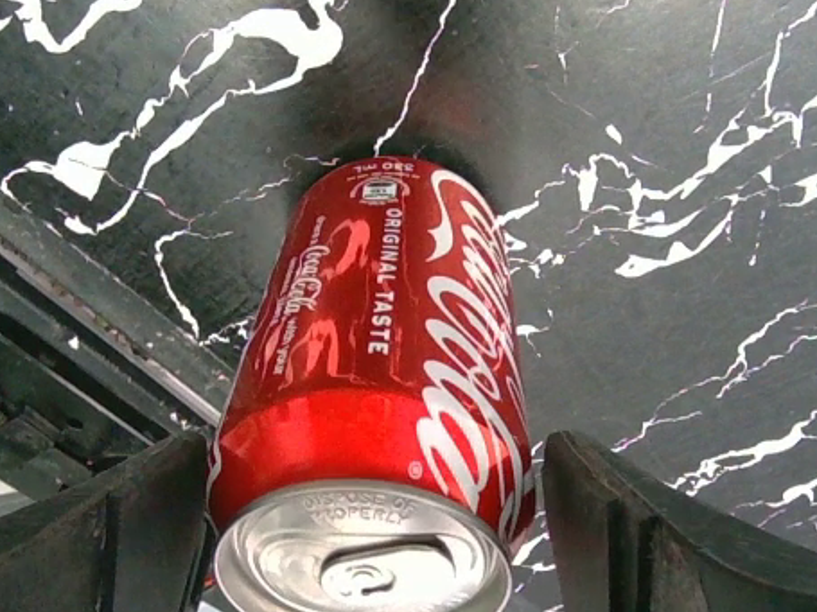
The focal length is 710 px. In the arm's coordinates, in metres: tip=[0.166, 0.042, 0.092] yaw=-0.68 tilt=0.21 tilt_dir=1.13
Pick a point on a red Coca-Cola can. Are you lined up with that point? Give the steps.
Red Coca-Cola can: pixel (370, 472)
Going straight down, the gripper lands at: (375, 441)
Gap right in the image ≈ 0.001 m
Gap up in the image ≈ 0.020 m, after correcting for the viewing angle (in raw pixels, the point is below the landing spot)
Image right, in the arm's axes = (cos(yaw), sin(yaw)) = (cos(-0.68), sin(-0.68)) = (0.778, -0.629)
Image up, in the arm's axes = (-sin(yaw), cos(yaw)) = (0.629, 0.778)
Move = gap right · image right + gap up · image up = 0.001 · (0.778, -0.629) + 0.020 · (0.629, 0.778) = (0.013, 0.015) m
New position = tip + move = (0.166, 0.042) + (0.013, 0.015) = (0.179, 0.057) m
Distance to move = √(0.013² + 0.015²) = 0.01985 m
Lined up (within 0.02 m)? 0.01985 < 0.02, so yes
